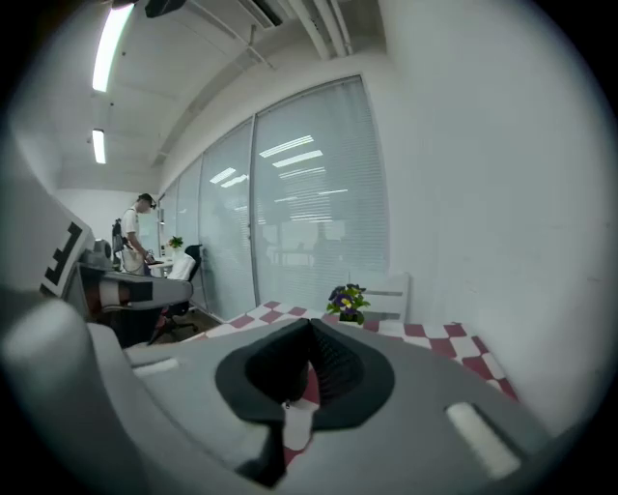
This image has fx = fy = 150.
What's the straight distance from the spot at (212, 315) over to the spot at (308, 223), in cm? ~189.6 centimeters
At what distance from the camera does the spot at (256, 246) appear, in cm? The spot at (256, 246) sits about 122.3 centimeters away.
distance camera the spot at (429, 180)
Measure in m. I'd say 0.631 meters.
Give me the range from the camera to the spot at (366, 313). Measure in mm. About 789 millimeters.
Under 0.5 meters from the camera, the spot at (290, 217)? No
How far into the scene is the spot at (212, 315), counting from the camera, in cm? Around 172.2 centimeters.
